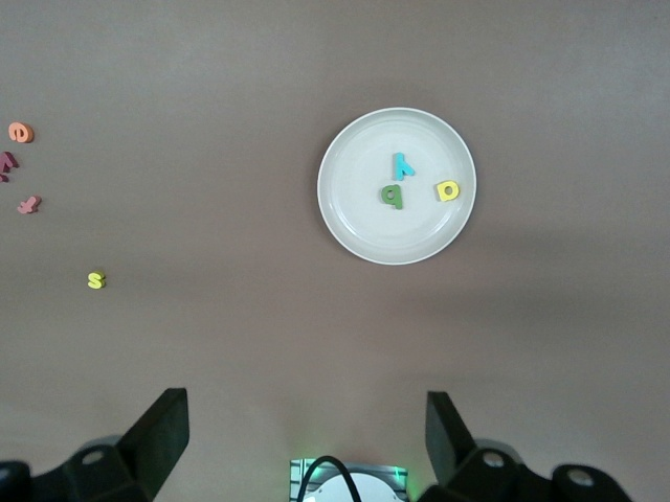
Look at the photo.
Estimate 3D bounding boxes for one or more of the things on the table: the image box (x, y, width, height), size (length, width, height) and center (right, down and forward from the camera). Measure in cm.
white plate: [317, 108, 159, 157], [19.4, 19.4, 1.8], [7.9, -7.9, 52.4] cm

